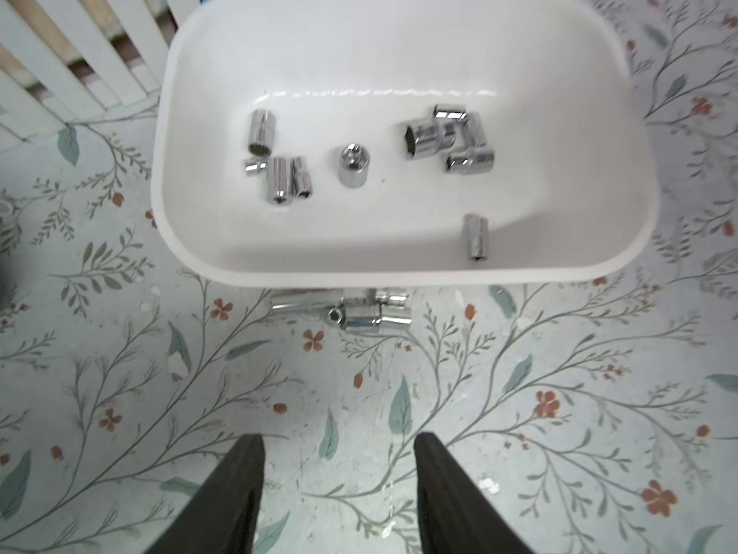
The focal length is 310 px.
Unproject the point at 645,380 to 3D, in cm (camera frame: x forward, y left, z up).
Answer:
(20.4, -16.8, -5.9)

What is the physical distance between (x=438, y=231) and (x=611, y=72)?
5.17 inches

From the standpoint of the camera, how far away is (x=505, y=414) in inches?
7.55

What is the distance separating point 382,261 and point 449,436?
0.106 meters

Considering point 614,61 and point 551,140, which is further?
point 551,140

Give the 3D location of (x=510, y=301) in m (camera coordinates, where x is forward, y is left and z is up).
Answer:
(0.206, -0.090, -0.015)

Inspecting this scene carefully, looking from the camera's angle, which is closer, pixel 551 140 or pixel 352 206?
pixel 352 206

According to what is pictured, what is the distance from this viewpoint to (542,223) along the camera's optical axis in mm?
218

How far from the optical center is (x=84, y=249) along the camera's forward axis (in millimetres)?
192

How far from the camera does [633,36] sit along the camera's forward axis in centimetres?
25.9

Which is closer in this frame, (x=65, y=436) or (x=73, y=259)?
(x=65, y=436)

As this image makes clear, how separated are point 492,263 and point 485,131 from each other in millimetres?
91

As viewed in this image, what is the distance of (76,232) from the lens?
19.4cm

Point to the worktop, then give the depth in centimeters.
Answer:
(547, 383), 19.8 centimeters

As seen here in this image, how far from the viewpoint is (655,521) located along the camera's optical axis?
189 millimetres

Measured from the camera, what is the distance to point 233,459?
82 mm

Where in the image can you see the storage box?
(402, 273)

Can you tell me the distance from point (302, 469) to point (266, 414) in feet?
0.116

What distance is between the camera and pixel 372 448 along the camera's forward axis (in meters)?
0.181
